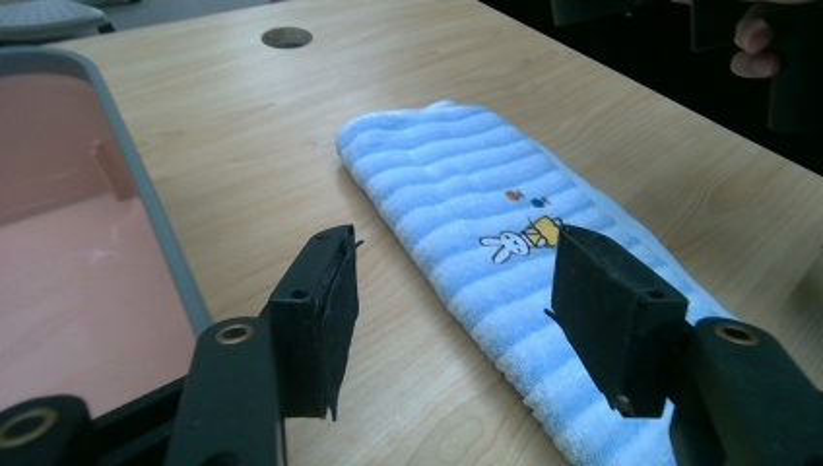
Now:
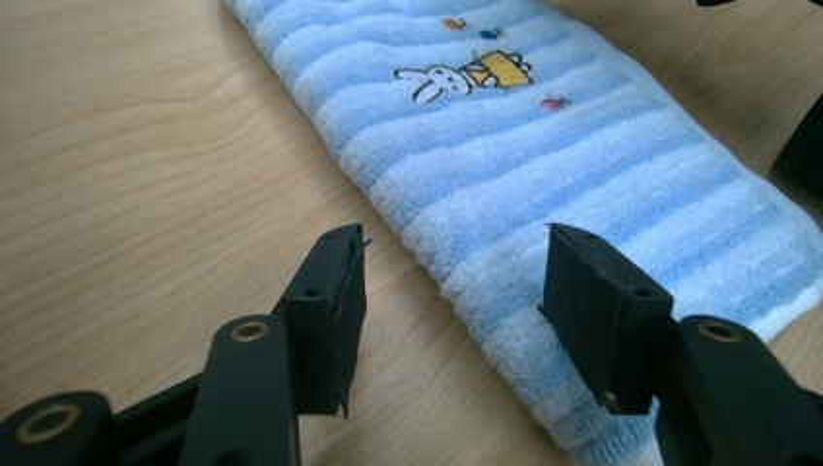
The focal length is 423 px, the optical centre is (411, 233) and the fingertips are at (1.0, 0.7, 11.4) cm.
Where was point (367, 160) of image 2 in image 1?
[470, 308]
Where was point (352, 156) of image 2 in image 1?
[458, 304]
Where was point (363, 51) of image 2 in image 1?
[459, 227]
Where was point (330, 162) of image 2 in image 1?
[441, 305]
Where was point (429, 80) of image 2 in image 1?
[502, 245]
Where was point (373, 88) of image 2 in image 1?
[468, 254]
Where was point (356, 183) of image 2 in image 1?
[460, 322]
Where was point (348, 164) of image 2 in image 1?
[455, 309]
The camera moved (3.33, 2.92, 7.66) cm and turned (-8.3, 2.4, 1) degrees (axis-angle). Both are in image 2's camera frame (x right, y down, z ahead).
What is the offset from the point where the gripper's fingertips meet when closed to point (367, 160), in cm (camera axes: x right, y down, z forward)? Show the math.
In image 1: (470, 308)
Lens distortion: small
Without the rotation = (470, 308) rotated by (8.3, -2.4, -1) degrees = (452, 245)
Parallax in x = 452 - 367 = 85 px
Pixels from centre = 452 - 411 = 41 px
Depth = (focal length * move right - pixels from centre * move ahead) / parallax = (423 * 3.33 - 41 * 7.66) / 85 = (1408.59 - 314.06) / 85 = 1094.53 / 85 = 12.9 cm
Right of the camera = (x - centre x) * depth / focal length = (367 - 411) * 12.9 / 423 = -1.3 cm
Down from the camera = (y - centre y) * depth / focal length = (160 - 233) * 12.9 / 423 = -2.2 cm
From the fingertips = (right, down, depth) - fingertips = (-1.3, -2.2, 12.9) - (1.0, 0.7, 11.4) = (-2.3, -2.9, 1.5) cm
If I closed now, would that point be between the fingertips? no
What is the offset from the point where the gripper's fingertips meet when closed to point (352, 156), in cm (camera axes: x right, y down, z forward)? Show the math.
In image 1: (458, 304)
Lens distortion: small
Without the rotation = (458, 304) rotated by (8.3, -2.4, -1) degrees = (440, 241)
Parallax in x = 440 - 352 = 88 px
Pixels from centre = 440 - 411 = 29 px
Depth = (focal length * move right - pixels from centre * move ahead) / parallax = (423 * 3.33 - 29 * 7.66) / 88 = (1408.59 - 222.14) / 88 = 1186.45 / 88 = 13.5 cm
Right of the camera = (x - centre x) * depth / focal length = (352 - 411) * 13.5 / 423 = -1.9 cm
Down from the camera = (y - centre y) * depth / focal length = (156 - 233) * 13.5 / 423 = -2.5 cm
From the fingertips = (right, down, depth) - fingertips = (-1.9, -2.5, 13.5) - (1.0, 0.7, 11.4) = (-2.9, -3.2, 2.1) cm
If I closed now, would that point be between the fingertips? no
